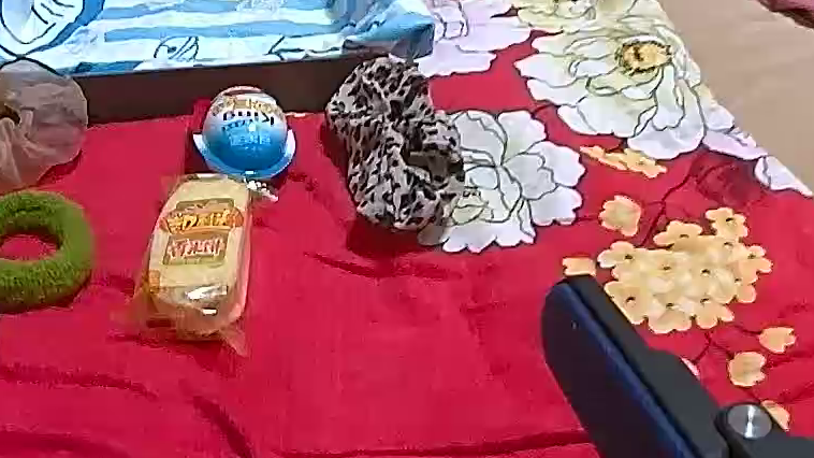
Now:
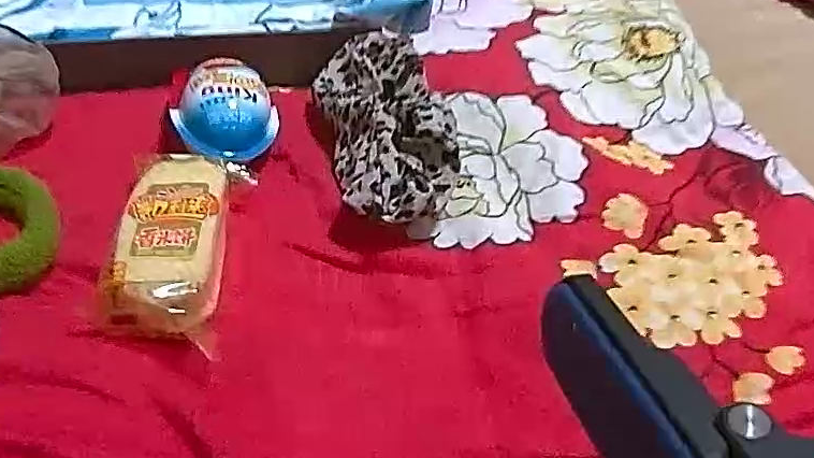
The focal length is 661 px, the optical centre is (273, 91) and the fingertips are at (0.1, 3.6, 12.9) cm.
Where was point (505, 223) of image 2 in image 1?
[508, 227]
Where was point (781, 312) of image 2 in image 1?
[772, 297]
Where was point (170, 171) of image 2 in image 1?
[197, 189]
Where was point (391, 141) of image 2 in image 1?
[400, 155]
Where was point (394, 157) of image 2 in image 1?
[403, 170]
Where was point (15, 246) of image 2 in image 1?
[54, 261]
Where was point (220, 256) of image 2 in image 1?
[246, 264]
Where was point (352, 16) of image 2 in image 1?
[360, 43]
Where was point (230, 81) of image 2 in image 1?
[249, 106]
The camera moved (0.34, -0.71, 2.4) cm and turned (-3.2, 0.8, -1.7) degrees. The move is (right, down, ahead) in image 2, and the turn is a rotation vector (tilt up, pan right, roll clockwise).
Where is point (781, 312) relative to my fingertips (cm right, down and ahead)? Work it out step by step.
In image 1: (772, 297)
Lens distortion: noticeable, but triangulation still works here
With the camera's turn undone = (772, 297) rotated by (3.2, -0.8, 1.7) degrees = (744, 269)
Parallax in y = 269 - 312 = -43 px
Pixels from centre = 269 - 91 = 178 px
Depth = (focal length * move down - pixels from centre * move ahead) / parallax = (661 * (-0.71) - 178 * 2.4) / (-43) = (-469.31 - 427.2) / (-43) = -896.51 / (-43) = 20.8 cm
Right of the camera: about 21.6 cm
Down from the camera: about 9.4 cm
Offset = (right, down, depth) - fingertips = (21.6, 9.4, 20.8) - (0.1, 3.6, 12.9) = (21.5, 5.8, 7.9) cm
Would the fingertips close on that exact spot? no
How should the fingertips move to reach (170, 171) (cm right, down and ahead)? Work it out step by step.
In image 1: (197, 189)
Lens distortion: small
With the camera's turn undone = (197, 189) rotated by (3.2, -0.8, 1.7) degrees = (186, 149)
Parallax in y = 149 - 171 = -22 px
Pixels from centre = 149 - 91 = 58 px
Depth = (focal length * move down - pixels from centre * move ahead) / parallax = (661 * (-0.71) - 58 * 2.4) / (-22) = (-469.31 - 139.2) / (-22) = -608.51 / (-22) = 27.7 cm
Right of the camera = (x - centre x) * depth / focal length = (170 - 273) * 27.7 / 661 = -4.3 cm
Down from the camera = (y - centre y) * depth / focal length = (171 - 91) * 27.7 / 661 = 3.4 cm
Offset = (right, down, depth) - fingertips = (-4.3, 3.4, 27.7) - (0.1, 3.6, 12.9) = (-4.4, -0.2, 14.8) cm
Would the fingertips close on that exact spot? no
